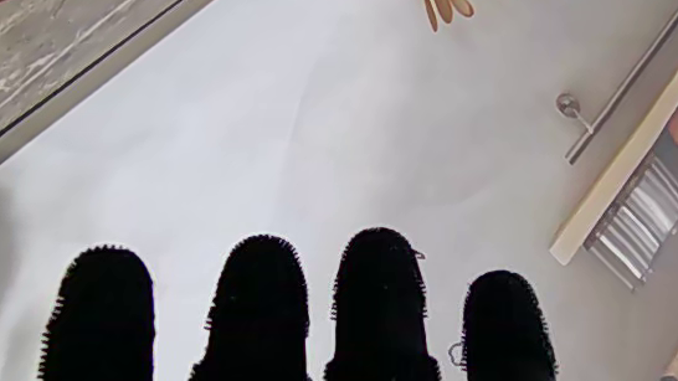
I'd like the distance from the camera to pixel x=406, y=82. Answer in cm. 69.0 cm
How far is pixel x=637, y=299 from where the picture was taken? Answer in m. 0.699 m
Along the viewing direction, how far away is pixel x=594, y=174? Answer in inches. 28.6 in
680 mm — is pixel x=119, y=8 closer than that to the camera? Yes
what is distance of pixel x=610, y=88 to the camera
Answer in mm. 762 mm
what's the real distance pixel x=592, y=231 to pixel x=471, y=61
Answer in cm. 22.3 cm
